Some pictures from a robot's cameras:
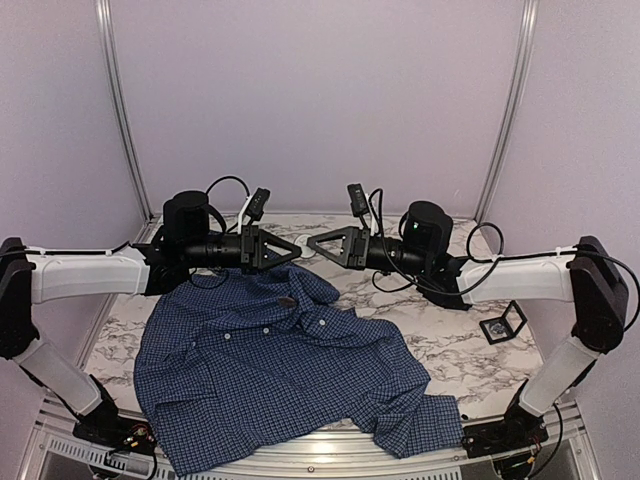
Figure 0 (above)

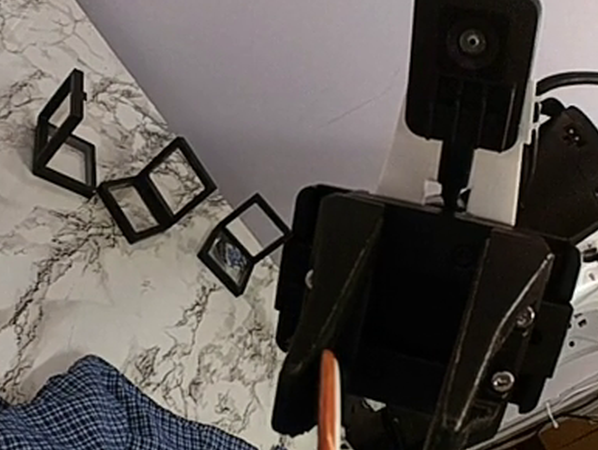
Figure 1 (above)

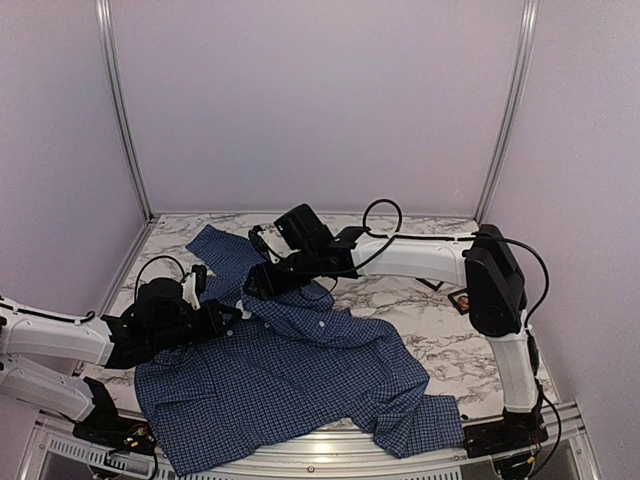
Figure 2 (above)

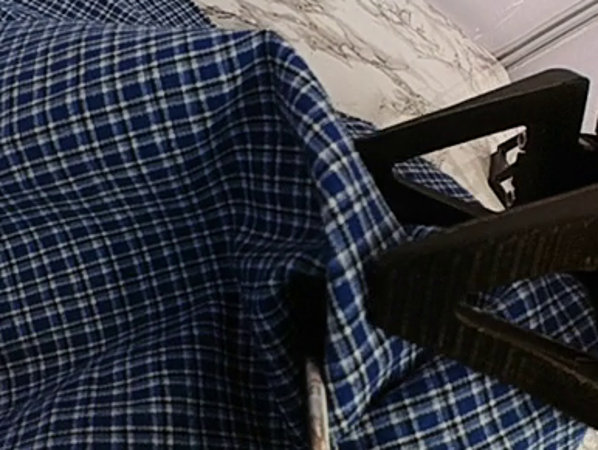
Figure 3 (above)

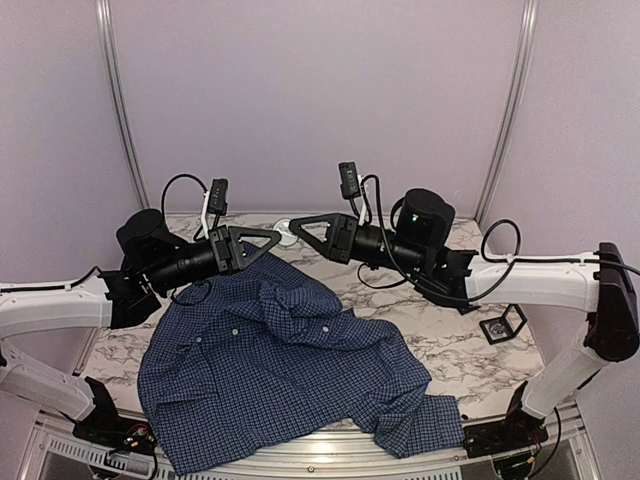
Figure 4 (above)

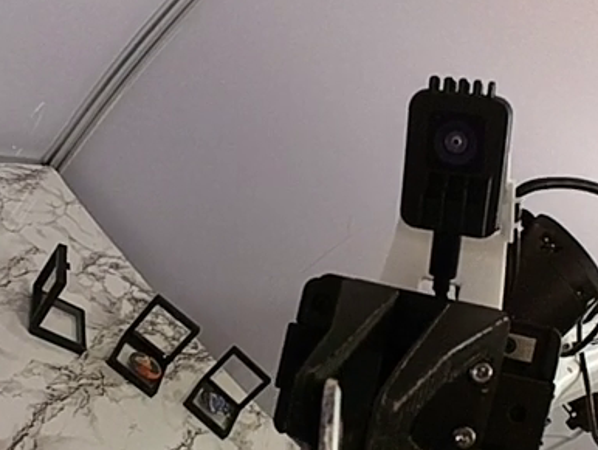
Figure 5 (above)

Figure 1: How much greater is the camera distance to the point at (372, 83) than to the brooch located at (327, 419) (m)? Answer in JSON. {"result_m": 0.585}
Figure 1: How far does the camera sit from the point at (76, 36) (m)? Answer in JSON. {"result_m": 0.626}
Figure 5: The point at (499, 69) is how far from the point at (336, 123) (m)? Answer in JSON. {"result_m": 0.252}
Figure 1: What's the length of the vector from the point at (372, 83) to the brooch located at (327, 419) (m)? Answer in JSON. {"result_m": 0.631}
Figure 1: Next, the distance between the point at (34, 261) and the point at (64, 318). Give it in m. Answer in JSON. {"result_m": 0.053}
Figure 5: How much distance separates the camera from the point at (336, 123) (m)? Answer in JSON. {"result_m": 0.755}
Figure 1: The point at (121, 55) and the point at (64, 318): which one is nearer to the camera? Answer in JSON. {"result": "point at (64, 318)"}
